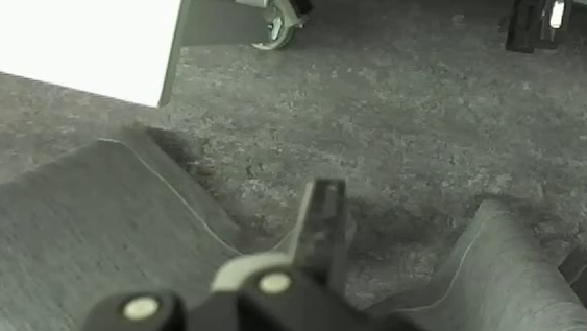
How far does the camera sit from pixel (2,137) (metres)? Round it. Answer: 1.42 m
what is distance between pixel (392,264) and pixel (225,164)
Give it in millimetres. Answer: 338 mm
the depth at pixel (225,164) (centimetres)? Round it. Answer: 136 cm
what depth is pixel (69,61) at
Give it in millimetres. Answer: 535 mm
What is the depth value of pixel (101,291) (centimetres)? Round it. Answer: 88 cm
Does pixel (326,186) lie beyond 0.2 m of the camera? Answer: No
